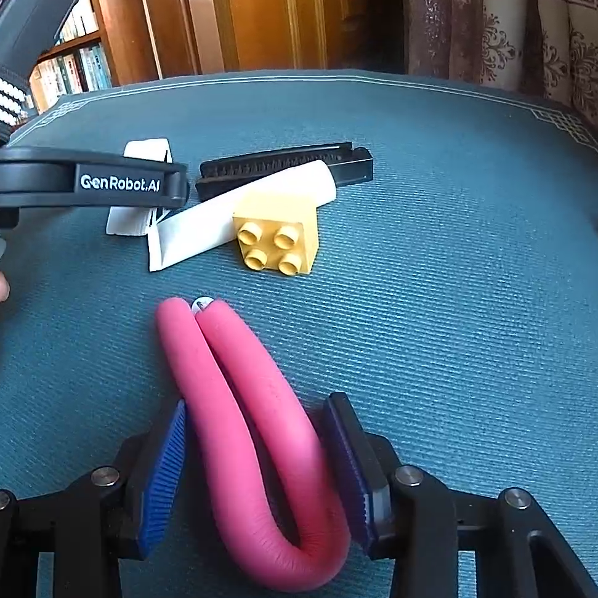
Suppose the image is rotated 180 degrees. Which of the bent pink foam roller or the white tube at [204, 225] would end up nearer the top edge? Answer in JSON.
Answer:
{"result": "the bent pink foam roller"}
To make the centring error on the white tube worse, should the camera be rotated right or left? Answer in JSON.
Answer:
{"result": "right"}
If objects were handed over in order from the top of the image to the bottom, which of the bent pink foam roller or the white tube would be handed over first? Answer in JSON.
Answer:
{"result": "the white tube"}
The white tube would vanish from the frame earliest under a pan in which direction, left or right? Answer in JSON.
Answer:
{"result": "right"}
